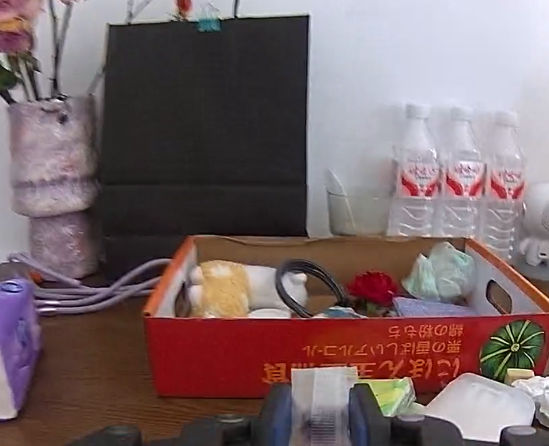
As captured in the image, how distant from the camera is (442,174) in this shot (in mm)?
641

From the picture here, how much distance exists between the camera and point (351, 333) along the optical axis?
14.16 inches

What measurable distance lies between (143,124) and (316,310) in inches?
11.70

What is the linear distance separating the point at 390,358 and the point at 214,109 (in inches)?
13.91

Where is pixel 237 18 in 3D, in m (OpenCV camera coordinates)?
(-0.047, -0.240, 0.564)

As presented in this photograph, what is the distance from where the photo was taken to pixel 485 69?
652 millimetres

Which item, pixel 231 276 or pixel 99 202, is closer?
pixel 231 276

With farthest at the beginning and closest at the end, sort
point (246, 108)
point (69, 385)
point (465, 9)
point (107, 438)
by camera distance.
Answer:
point (465, 9) > point (246, 108) > point (69, 385) > point (107, 438)

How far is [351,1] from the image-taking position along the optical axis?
0.643 metres

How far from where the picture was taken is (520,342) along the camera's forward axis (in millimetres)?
363

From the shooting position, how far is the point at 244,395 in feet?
1.239

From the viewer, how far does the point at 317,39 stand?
25.88 inches

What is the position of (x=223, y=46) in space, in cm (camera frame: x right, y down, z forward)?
(-6.2, -20.6, 56.9)

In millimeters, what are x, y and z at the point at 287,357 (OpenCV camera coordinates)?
(9, 99, 366)

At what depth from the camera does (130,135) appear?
592 millimetres

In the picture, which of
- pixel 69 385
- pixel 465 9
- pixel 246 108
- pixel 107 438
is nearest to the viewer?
pixel 107 438

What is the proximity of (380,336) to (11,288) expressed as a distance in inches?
12.60

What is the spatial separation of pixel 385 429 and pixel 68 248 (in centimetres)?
61.4

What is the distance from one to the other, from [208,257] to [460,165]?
34.2 cm

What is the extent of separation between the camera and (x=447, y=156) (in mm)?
642

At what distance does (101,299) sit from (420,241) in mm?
376

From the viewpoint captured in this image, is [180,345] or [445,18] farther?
[445,18]

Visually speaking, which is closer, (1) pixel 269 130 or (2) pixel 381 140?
(1) pixel 269 130
